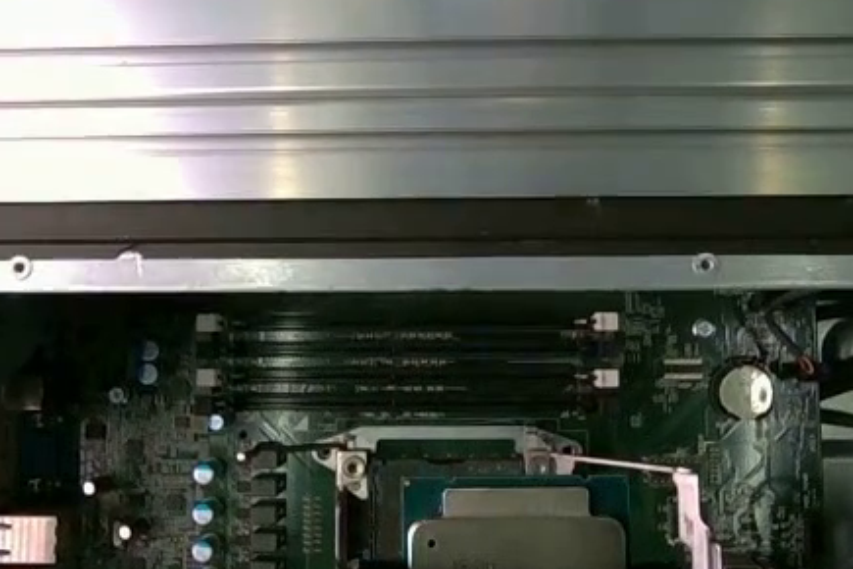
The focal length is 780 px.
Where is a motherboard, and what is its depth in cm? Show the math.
Location: (261, 440)
Opposite edges: (73, 502), (819, 463)
Span in the image = sqrt((819 - 73)^2 + (502 - 463)^2) = 747 px
Actual span ≈ 28.3 cm
Depth = focal length * actual span / span in the image = 780 * 28.3 / 747 = 29.6 cm
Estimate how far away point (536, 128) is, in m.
0.334
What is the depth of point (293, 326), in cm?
30.2
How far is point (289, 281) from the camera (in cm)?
15.6
